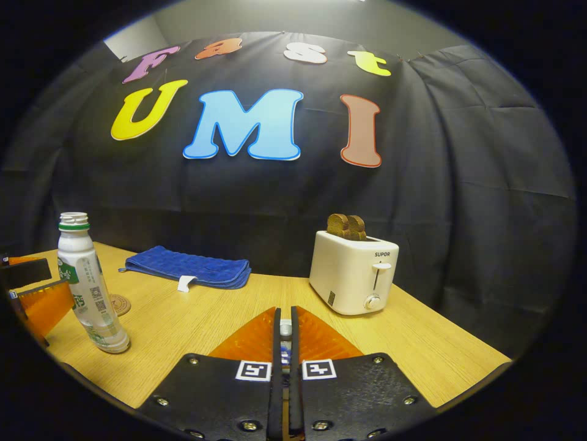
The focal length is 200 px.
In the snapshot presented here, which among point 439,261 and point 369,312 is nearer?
point 369,312

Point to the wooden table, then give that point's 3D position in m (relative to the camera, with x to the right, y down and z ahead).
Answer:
[205,319], at (-0.148, 0.192, 0.267)

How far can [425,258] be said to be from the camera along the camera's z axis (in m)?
0.53

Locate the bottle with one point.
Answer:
(89,288)

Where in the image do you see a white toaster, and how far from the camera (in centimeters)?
(355, 272), 31.4 centimeters

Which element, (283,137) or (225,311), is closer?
(225,311)

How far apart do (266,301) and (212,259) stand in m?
0.26

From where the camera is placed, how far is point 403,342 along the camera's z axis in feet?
0.71

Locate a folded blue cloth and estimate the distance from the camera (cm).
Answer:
(186,267), 43.9 cm

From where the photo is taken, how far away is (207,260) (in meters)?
0.53

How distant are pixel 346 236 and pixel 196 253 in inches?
17.58

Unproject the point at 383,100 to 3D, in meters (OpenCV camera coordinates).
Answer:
(0.365, -0.536, 0.571)

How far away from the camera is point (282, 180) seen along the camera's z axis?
0.54 m

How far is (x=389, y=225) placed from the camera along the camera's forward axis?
1.896 feet

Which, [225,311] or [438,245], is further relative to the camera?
[438,245]

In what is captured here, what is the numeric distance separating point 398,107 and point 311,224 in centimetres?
64.9

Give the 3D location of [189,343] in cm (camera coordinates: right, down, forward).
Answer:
(-14.2, 19.6, 19.0)

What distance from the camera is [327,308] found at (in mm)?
357

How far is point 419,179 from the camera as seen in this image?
0.56 m

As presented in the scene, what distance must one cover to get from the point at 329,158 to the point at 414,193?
1.052ft

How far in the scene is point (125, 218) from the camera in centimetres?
49.5
